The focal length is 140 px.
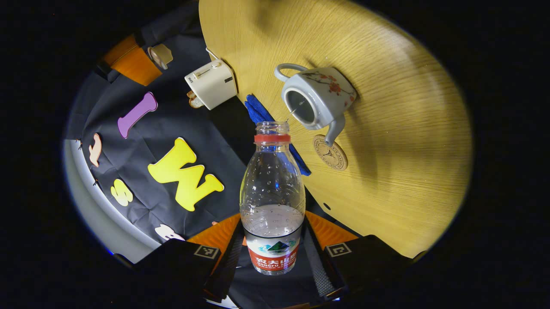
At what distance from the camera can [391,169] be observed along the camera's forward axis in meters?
0.128

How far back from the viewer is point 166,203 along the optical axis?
0.534 m

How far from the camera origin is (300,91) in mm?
100

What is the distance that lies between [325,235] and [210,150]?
1.885 feet

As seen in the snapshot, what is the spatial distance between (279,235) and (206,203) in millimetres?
621

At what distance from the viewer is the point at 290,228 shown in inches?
3.79

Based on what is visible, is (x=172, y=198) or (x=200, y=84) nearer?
(x=200, y=84)

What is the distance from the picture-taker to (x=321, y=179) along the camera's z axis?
1.279 ft

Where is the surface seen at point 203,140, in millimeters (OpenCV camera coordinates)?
(-312, -84, 543)

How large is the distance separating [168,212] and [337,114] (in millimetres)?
883

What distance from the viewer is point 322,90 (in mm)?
93

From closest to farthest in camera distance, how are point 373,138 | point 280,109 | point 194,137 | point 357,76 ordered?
point 357,76 < point 373,138 < point 280,109 < point 194,137

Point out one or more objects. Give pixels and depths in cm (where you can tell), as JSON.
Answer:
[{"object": "white flowered teapot", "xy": [320, 92], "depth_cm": 9.3}, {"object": "clear water bottle", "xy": [272, 192]}, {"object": "round coaster", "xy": [328, 151], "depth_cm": 24.4}, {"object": "wooden table", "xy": [386, 128], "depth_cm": 10.5}, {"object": "teapot lid", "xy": [161, 55]}]

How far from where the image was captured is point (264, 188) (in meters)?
0.096

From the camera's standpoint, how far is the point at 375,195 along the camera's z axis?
0.613ft

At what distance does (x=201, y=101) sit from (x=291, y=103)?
47.8cm

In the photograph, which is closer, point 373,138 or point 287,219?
point 287,219

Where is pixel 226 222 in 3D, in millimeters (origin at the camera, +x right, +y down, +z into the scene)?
(-45, 69, 108)
